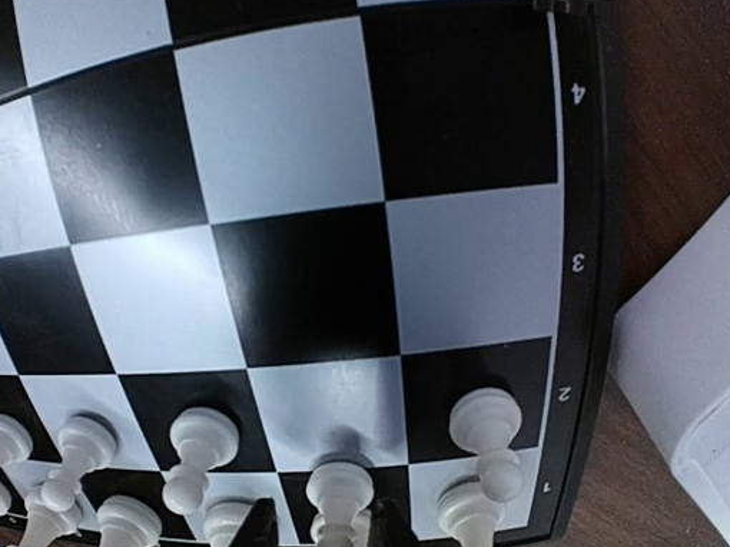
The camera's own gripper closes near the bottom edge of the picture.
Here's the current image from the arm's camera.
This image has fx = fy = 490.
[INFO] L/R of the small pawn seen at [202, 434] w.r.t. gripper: left
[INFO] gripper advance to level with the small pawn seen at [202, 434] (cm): 1.3
